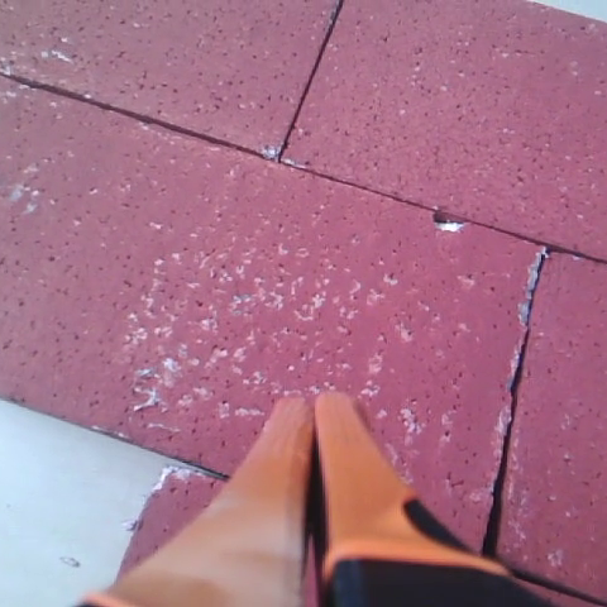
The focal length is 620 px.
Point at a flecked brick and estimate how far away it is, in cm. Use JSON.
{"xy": [138, 281], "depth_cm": 23.4}
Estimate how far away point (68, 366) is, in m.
0.221
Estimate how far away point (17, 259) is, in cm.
23.5
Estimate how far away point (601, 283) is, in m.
0.238
